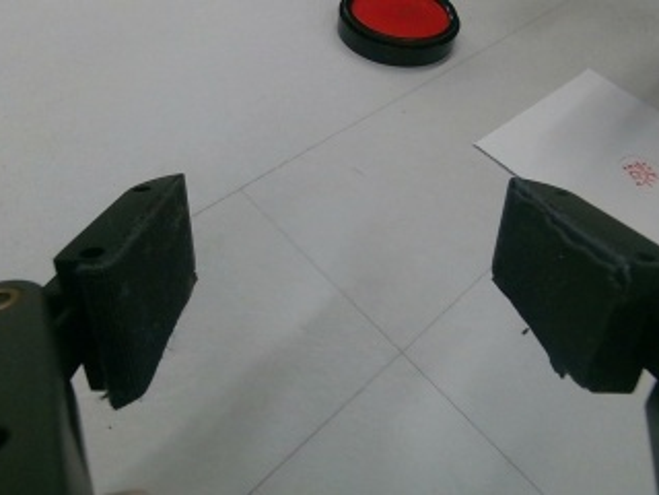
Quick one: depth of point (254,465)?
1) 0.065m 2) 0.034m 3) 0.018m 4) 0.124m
4
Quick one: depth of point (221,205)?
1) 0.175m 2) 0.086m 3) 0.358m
1
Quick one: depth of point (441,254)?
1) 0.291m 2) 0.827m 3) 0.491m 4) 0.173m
4
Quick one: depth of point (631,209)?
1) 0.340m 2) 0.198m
2
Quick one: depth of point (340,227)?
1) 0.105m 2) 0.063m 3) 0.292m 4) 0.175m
4
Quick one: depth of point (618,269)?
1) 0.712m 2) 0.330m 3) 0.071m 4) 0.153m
3
